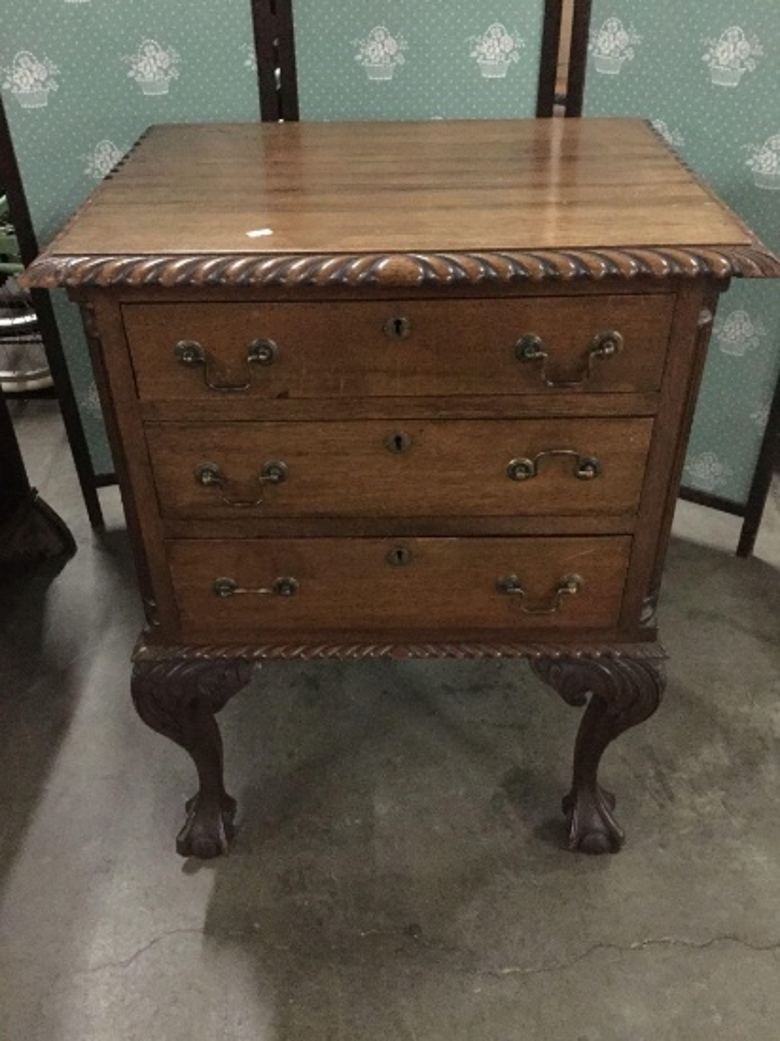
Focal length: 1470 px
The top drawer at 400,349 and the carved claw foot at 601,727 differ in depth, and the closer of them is the top drawer.
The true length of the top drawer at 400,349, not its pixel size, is 1.7 ft.
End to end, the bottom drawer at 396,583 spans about 1.5 ft.
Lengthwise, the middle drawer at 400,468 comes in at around 1.6 ft.
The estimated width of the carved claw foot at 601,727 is 0.5 ft.
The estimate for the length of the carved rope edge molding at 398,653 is 1.9 ft.
